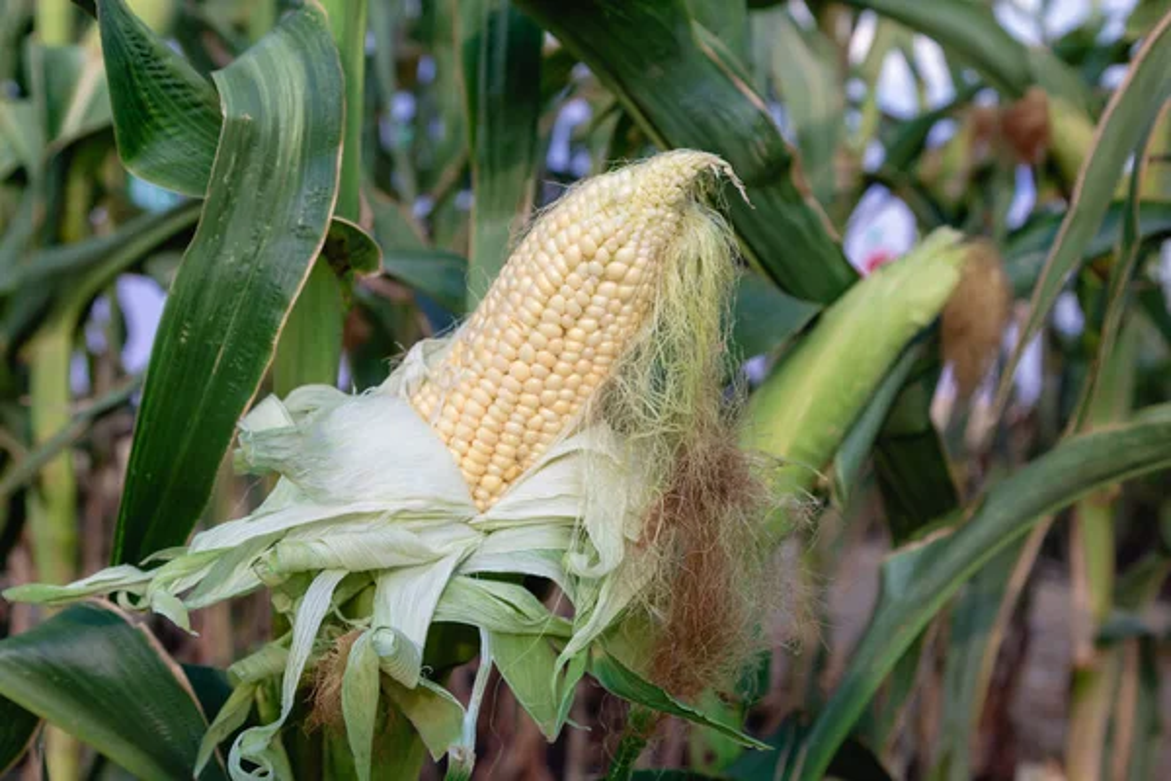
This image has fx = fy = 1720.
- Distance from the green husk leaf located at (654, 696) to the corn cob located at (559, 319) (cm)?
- Approximately 12.6 cm.
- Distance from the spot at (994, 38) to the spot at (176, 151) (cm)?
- Approximately 42.4 cm.
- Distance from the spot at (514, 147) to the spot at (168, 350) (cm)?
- Approximately 20.4 cm.
